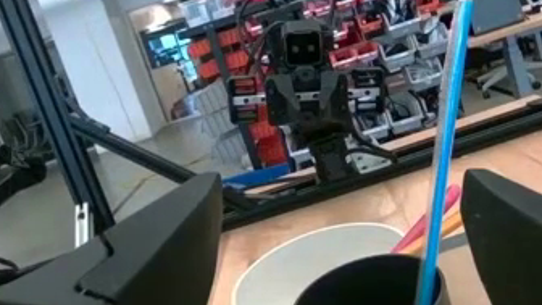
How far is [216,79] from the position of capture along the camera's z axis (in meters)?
2.91

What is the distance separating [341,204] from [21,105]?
5.12 m

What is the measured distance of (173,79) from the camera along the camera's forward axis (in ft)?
17.89

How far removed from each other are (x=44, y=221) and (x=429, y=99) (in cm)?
357.3

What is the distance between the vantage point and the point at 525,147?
705mm

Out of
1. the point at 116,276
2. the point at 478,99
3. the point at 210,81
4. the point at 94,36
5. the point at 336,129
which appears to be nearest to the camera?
the point at 116,276

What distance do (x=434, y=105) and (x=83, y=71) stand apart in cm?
411.7

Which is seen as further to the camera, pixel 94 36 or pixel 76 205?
pixel 94 36

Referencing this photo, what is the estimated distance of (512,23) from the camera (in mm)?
2266

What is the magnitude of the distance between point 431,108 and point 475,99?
1.53 m

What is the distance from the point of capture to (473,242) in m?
0.10

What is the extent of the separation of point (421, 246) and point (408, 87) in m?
2.05

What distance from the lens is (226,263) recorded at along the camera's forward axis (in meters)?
0.69

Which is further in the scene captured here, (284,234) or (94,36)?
(94,36)

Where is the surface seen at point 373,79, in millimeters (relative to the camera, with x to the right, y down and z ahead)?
(123, -88, 619)

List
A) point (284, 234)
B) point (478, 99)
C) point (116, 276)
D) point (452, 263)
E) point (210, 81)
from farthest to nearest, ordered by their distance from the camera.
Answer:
point (478, 99)
point (210, 81)
point (284, 234)
point (452, 263)
point (116, 276)

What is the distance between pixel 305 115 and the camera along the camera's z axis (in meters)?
0.59

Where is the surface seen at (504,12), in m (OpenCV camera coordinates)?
(1.047, -0.629, 2.255)

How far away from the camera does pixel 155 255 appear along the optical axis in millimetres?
71

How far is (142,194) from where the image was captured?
4155 mm

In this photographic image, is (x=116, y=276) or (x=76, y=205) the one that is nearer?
(x=116, y=276)

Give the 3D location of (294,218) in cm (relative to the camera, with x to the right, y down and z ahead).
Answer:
(3.4, 9.2, 75.6)

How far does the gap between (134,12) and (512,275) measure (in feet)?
18.30
